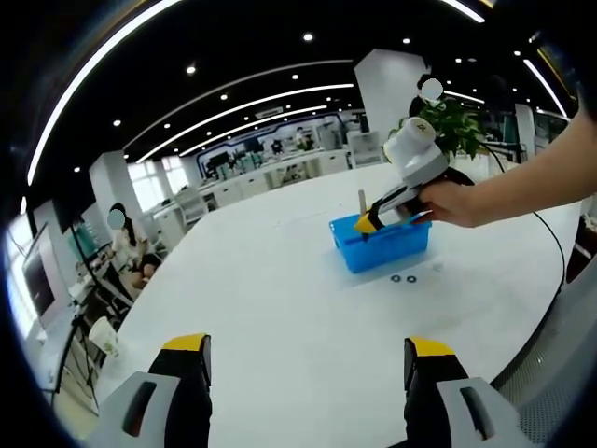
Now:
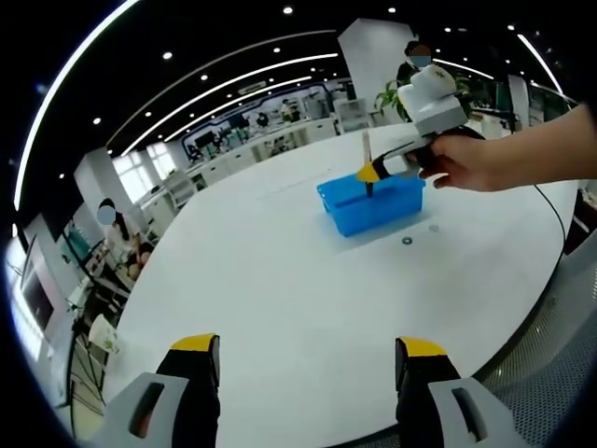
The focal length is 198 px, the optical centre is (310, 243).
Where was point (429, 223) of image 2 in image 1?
[433, 262]
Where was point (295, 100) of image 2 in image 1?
[309, 128]
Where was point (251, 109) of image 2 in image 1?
[266, 134]
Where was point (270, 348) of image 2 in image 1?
[274, 372]
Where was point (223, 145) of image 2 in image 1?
[237, 167]
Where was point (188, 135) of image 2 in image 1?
[204, 153]
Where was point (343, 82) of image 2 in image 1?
[357, 113]
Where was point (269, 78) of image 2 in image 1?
[286, 105]
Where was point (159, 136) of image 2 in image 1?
[175, 150]
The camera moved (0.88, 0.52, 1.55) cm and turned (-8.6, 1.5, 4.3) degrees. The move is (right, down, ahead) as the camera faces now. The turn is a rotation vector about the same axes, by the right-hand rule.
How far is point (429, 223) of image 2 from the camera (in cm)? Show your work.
Same point in image 1: (433, 262)
Lens distortion: too large to triangulate
Depth: about 27.1 cm
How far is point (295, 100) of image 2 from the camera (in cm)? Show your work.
Same point in image 1: (309, 128)
Lens distortion: too large to triangulate
Depth: about 425.9 cm
